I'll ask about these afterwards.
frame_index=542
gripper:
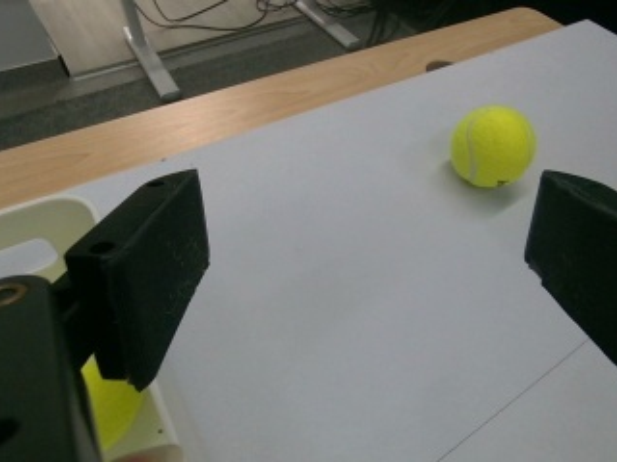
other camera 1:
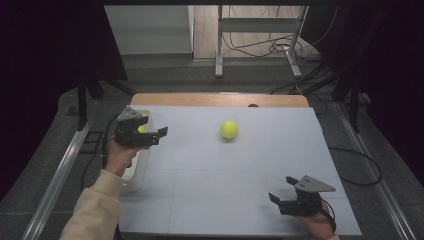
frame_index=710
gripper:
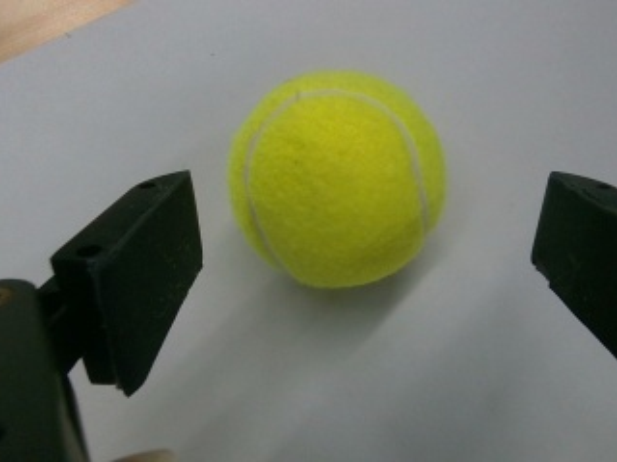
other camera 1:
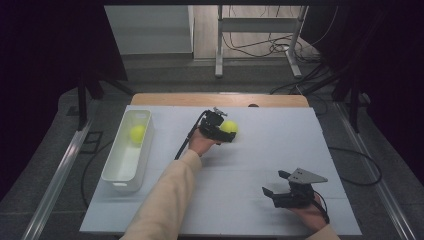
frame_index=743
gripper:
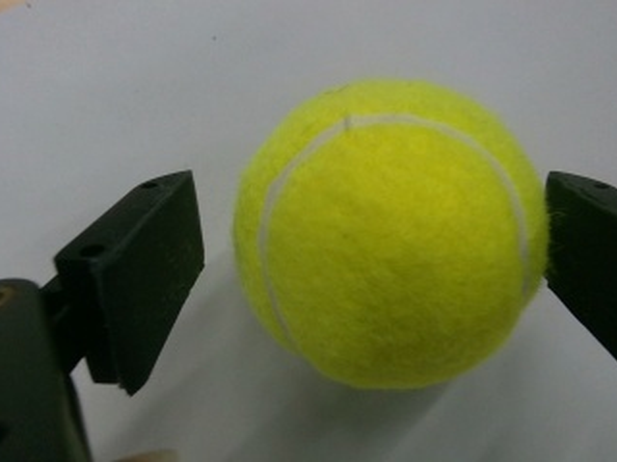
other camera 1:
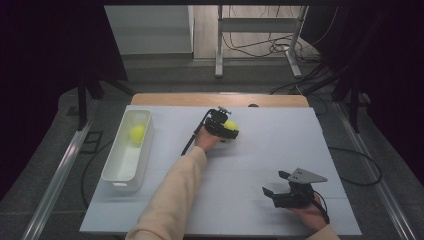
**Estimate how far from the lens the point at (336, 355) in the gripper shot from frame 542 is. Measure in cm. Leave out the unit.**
26.0

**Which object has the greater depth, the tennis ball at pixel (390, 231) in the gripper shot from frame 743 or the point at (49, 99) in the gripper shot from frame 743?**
point at (49, 99) in the gripper shot from frame 743

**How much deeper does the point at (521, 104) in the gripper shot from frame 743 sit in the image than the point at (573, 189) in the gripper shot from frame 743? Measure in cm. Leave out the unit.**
6.6

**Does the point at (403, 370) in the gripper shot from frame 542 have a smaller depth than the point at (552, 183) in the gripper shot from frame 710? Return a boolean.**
false

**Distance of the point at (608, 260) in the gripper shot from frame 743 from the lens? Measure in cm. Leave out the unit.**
7.3

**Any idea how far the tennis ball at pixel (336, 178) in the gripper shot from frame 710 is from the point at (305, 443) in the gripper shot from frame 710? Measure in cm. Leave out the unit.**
8.7

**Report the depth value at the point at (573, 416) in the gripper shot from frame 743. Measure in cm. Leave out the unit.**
11.2

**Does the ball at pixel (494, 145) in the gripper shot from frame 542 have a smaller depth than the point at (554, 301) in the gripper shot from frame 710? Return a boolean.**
false

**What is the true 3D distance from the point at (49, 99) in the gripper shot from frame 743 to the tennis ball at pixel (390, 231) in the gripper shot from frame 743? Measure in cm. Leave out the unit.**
13.3

